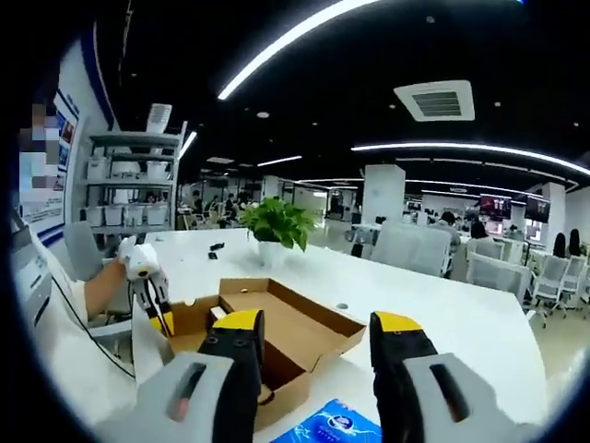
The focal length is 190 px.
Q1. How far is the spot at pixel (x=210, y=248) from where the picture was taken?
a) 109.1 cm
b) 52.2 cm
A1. a) 109.1 cm

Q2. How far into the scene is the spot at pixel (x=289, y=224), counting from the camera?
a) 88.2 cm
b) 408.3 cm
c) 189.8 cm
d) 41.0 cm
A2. a) 88.2 cm

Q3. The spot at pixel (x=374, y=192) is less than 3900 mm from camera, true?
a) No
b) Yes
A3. a) No

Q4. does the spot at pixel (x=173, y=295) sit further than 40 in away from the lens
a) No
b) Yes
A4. a) No

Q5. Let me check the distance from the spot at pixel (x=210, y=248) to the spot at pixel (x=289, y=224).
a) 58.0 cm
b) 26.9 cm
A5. a) 58.0 cm

